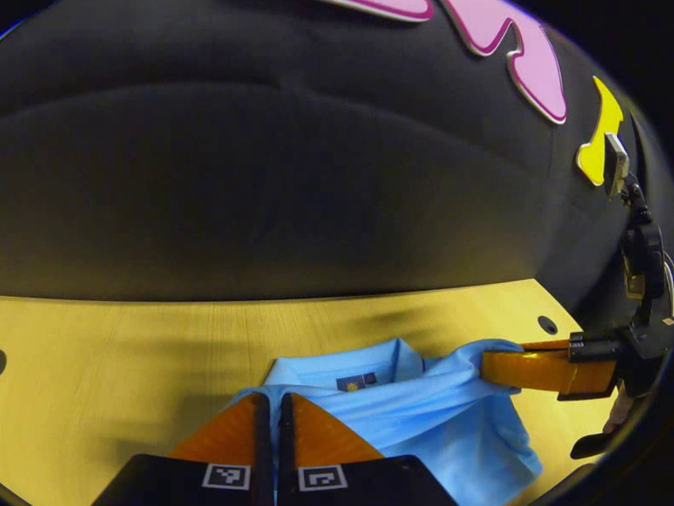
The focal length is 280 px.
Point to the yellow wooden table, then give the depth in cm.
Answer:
(93, 378), 15.7 cm

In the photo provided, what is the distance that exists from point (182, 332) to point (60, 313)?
0.179m

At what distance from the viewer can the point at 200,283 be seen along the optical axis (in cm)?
23.7

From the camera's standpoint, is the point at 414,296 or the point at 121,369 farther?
the point at 414,296

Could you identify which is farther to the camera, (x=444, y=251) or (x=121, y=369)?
(x=444, y=251)

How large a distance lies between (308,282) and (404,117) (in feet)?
0.656

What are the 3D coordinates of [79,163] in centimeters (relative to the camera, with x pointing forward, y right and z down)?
(10.4, -15.4, -7.1)

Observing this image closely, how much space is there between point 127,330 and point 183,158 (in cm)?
22.8

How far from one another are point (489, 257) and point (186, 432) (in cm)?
42.2

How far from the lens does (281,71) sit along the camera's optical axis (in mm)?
113

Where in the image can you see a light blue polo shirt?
(440, 429)

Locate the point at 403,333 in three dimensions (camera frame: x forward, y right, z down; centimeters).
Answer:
(32.4, 8.8, 11.2)

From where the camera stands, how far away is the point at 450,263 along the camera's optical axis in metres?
0.324

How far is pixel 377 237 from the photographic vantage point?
9.64 inches

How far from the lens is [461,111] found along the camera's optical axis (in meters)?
0.158

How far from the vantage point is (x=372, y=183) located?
0.193 metres

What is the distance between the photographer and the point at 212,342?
24.8 centimetres

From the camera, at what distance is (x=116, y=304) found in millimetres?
242

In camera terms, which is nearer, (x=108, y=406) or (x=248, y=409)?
(x=248, y=409)
